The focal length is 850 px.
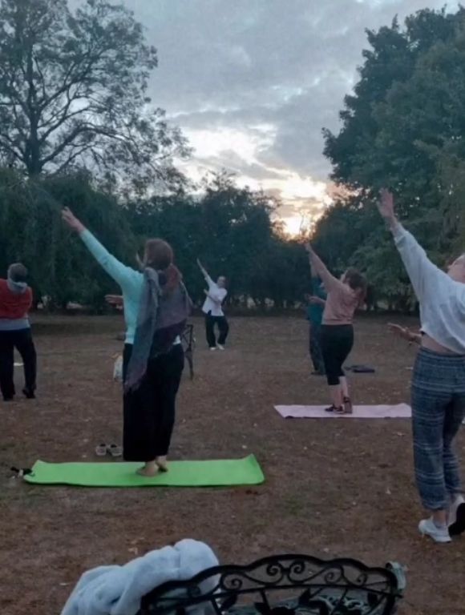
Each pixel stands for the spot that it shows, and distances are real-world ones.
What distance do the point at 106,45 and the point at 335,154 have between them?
12260 millimetres

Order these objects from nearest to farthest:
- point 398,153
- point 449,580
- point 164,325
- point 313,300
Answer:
point 449,580 < point 164,325 < point 313,300 < point 398,153

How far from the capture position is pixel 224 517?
5.52 meters

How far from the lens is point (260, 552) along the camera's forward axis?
4.88 meters

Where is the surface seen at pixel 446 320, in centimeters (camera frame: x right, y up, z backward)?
(119, -7, -472)

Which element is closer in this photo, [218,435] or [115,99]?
[218,435]

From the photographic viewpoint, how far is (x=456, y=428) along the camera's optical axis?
4.96m

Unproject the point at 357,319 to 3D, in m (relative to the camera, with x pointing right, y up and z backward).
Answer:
(4.86, -0.45, -33.09)

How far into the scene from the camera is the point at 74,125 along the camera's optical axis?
31.7 metres

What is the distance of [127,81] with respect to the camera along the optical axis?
31.9 metres

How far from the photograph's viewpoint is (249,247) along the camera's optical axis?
3631cm

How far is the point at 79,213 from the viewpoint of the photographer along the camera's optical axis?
23641mm

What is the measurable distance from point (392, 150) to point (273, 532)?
88.4 ft

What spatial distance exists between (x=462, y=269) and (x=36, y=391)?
7527 mm

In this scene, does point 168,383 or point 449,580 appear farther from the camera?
point 168,383

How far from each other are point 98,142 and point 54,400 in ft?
74.4

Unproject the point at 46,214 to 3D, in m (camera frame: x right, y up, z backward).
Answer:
(-4.86, 2.44, -22.12)

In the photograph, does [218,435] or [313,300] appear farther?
[313,300]

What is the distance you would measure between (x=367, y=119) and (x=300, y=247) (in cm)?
652

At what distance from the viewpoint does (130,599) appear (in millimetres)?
2480

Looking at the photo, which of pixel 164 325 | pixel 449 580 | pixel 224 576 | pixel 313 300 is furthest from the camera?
pixel 313 300

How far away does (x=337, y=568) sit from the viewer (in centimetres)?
268

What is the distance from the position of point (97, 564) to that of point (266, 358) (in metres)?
12.0
